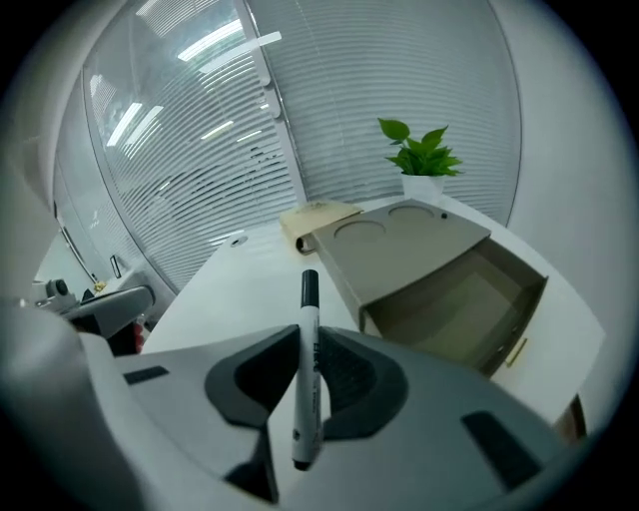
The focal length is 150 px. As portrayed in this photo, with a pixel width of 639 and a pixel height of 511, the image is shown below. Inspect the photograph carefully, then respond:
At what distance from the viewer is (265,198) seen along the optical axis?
499mm

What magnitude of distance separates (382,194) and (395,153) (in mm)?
146

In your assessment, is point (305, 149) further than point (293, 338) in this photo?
Yes

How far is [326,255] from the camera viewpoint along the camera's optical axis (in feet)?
0.692

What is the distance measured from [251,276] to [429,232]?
0.321 metres

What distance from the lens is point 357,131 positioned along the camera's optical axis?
376 millimetres

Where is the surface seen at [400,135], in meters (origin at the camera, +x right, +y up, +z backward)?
(0.177, 0.252, -0.242)

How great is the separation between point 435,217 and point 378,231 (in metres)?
0.108

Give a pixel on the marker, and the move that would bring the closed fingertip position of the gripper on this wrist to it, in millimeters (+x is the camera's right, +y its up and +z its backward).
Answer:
[309, 298], offset (1, 16, -16)

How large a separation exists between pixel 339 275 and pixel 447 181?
0.621 metres

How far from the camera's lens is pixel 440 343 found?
0.110m

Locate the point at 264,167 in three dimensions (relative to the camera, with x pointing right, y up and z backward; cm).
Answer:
(-17.1, 28.8, -43.9)

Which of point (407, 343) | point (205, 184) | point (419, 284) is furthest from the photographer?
point (205, 184)

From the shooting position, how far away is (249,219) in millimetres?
542

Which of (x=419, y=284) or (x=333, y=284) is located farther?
(x=333, y=284)

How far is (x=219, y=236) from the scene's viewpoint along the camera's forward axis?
1.905ft

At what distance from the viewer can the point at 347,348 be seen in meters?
0.075

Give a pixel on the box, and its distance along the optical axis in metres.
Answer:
[428,255], 0.149 metres

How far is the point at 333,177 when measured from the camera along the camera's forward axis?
0.464 meters
